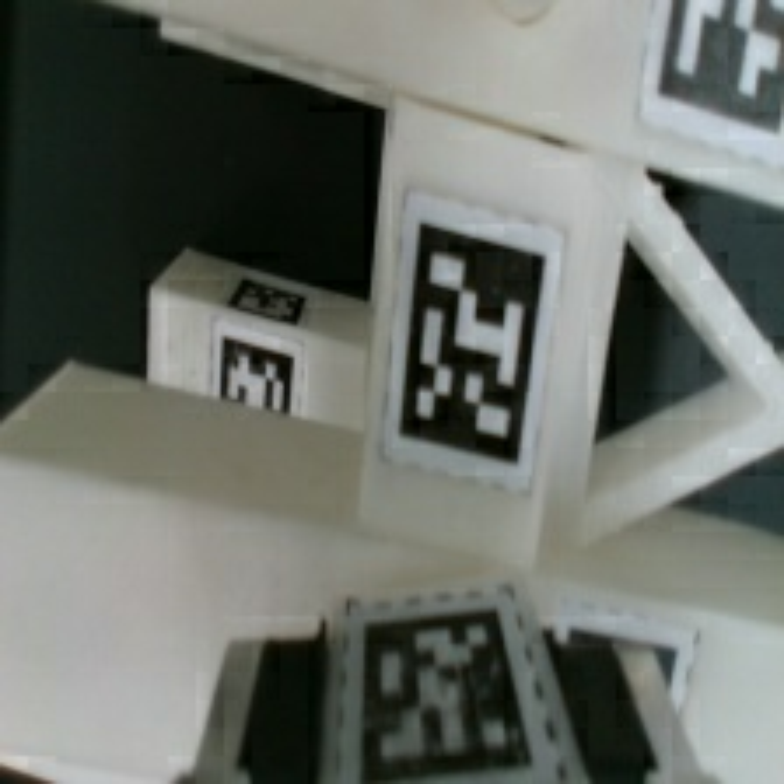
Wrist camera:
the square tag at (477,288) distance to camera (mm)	85
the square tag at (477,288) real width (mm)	24
